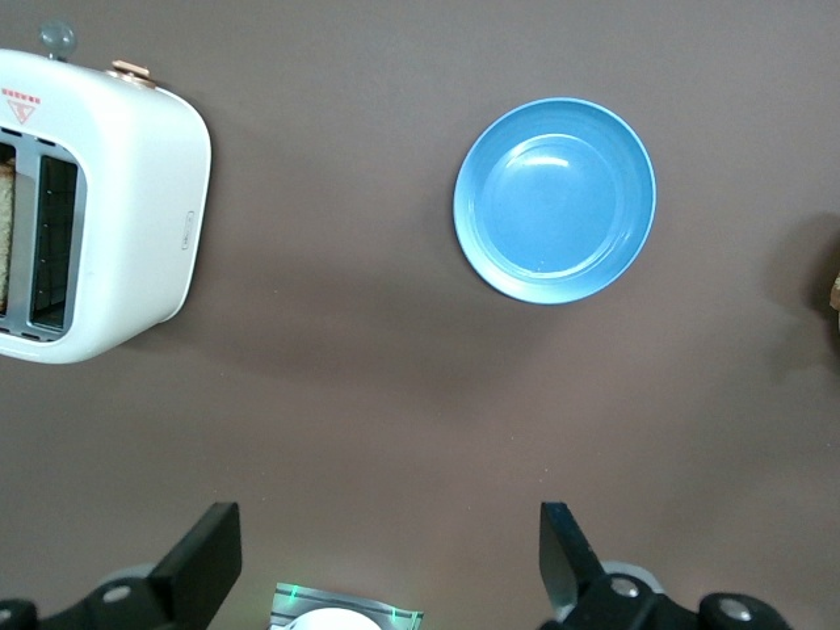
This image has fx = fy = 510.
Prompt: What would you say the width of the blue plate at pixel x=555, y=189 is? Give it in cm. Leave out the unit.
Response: 19.7

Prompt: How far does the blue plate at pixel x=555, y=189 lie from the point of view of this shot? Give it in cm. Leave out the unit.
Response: 51.3

